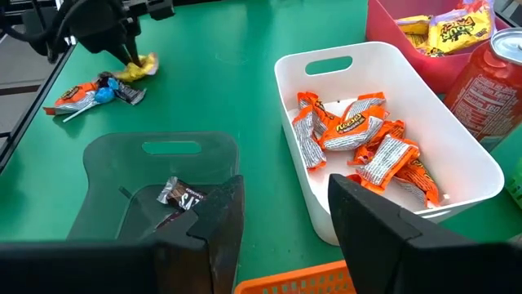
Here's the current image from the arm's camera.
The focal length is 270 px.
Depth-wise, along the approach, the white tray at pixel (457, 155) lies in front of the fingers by 11.2 cm.
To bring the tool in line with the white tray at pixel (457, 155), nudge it right.
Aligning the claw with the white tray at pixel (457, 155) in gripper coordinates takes 15.8 cm to the right and 3.1 cm down.
